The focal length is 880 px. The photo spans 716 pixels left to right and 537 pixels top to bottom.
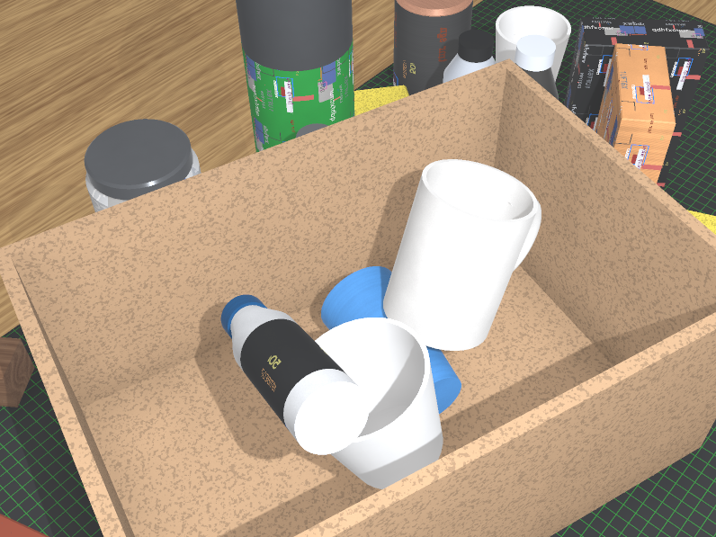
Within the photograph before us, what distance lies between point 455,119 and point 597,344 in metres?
0.203

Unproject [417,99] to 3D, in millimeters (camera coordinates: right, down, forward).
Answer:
(42, -118, 616)

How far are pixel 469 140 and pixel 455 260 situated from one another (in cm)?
14.8

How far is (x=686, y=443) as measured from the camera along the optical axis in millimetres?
598

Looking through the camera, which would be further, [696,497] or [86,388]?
[86,388]

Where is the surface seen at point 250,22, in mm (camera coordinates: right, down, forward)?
(-79, -181, 647)

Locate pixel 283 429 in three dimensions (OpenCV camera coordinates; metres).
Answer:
(-0.053, 0.116, 0.633)

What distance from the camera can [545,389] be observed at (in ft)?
2.139

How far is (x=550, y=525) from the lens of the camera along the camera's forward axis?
0.564m

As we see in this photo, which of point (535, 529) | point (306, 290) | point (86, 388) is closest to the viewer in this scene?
point (535, 529)

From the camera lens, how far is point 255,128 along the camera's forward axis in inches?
29.04

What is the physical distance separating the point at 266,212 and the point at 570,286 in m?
0.242

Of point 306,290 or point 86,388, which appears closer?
point 86,388

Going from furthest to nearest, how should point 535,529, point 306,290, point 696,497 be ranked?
point 306,290, point 696,497, point 535,529

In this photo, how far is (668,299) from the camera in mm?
574

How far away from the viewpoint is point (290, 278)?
2.205 feet

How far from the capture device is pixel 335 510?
0.591m

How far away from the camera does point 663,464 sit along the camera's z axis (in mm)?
603

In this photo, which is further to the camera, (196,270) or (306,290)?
(306,290)

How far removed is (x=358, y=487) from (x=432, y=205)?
0.202 meters

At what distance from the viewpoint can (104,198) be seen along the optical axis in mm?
638

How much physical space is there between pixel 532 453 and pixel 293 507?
199 mm

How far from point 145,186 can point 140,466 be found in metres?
0.197
